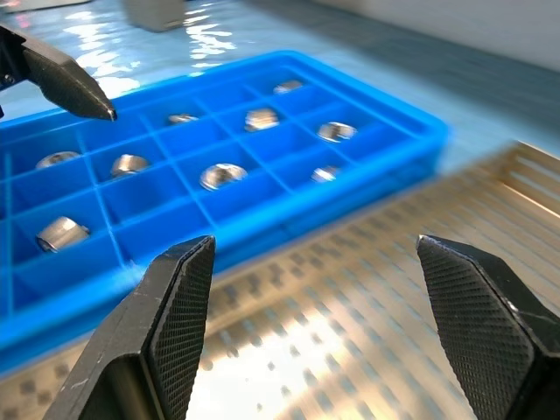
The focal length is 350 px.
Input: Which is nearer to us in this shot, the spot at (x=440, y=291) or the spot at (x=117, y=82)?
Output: the spot at (x=440, y=291)
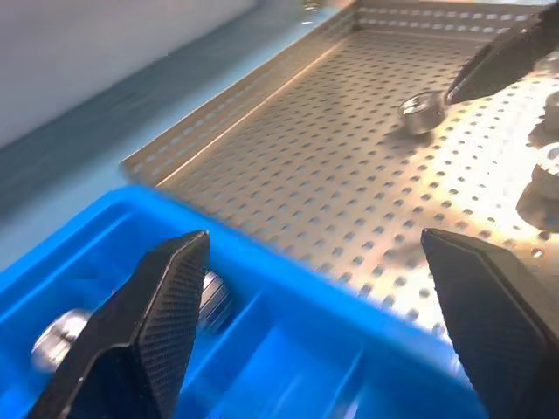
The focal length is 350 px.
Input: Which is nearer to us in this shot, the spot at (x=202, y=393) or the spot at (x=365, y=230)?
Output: the spot at (x=202, y=393)
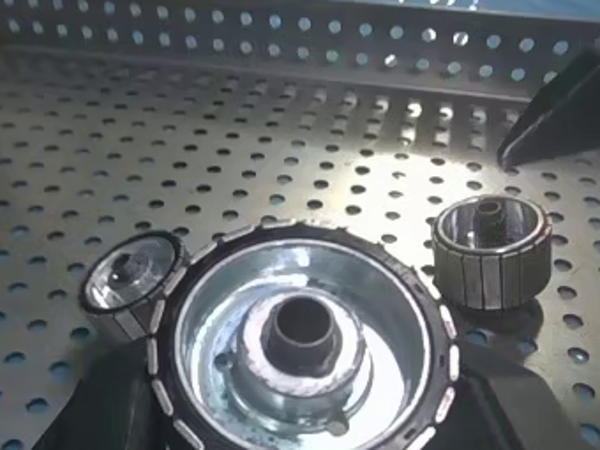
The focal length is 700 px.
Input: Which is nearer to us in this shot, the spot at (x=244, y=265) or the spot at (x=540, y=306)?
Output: the spot at (x=244, y=265)
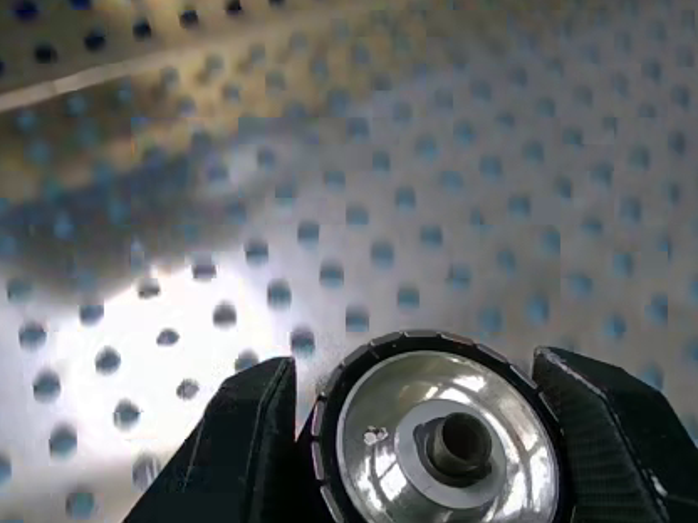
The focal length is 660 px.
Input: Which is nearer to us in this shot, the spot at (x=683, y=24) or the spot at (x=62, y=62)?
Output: the spot at (x=62, y=62)
